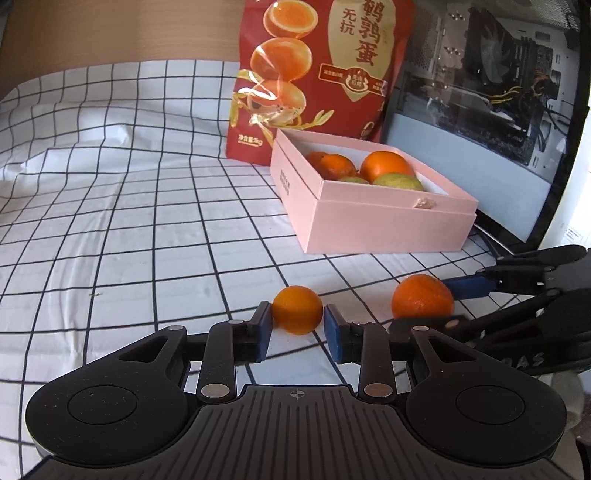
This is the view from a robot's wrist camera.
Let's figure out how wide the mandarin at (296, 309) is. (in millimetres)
around 28mm
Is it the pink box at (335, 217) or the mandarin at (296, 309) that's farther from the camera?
the pink box
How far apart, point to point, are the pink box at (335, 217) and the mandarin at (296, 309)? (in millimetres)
around 102mm
